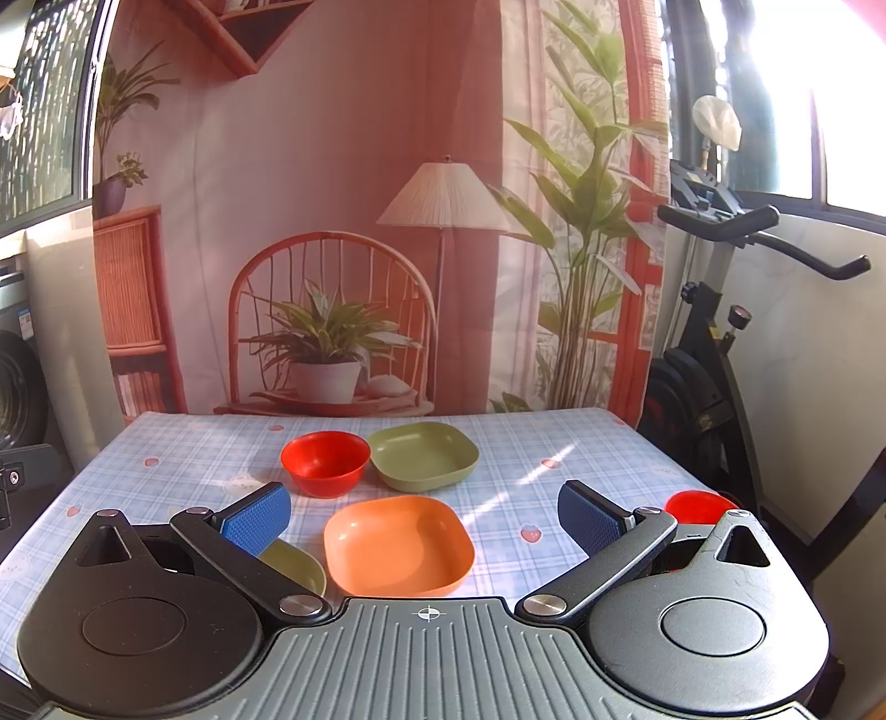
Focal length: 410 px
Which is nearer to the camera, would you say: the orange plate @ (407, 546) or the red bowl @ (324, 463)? The orange plate
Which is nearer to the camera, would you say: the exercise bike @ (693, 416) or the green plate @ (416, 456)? The green plate
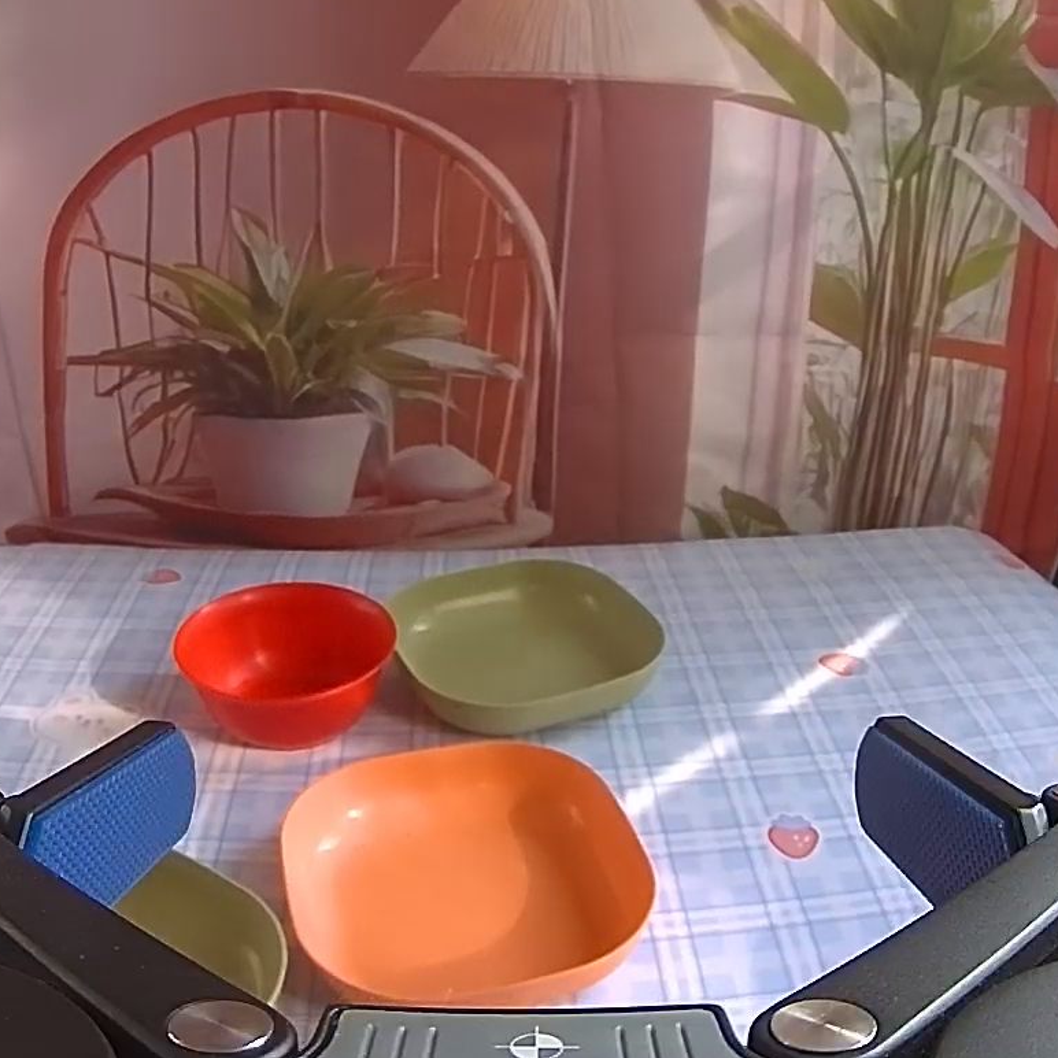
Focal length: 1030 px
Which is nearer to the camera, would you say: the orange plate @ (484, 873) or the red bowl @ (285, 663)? The orange plate
